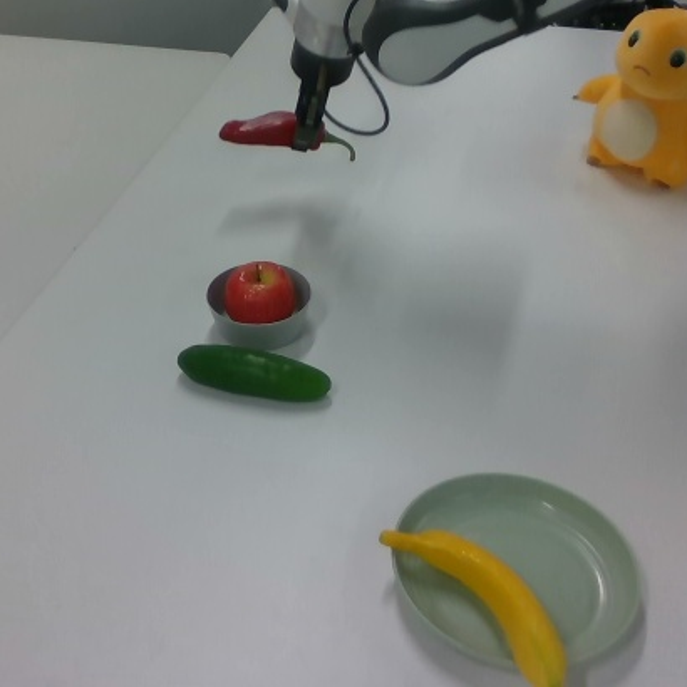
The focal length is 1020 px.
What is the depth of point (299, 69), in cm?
119.5
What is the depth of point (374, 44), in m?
1.023
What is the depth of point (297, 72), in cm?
120.2
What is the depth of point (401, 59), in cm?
101.1
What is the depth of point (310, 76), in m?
1.189
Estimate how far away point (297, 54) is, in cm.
118.5
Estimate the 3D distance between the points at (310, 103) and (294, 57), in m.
0.057
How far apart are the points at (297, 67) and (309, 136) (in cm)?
9.6
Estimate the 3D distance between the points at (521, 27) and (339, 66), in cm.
25.0
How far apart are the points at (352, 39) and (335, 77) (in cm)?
6.6
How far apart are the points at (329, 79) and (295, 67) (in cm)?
4.3
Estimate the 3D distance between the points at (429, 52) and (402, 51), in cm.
2.6
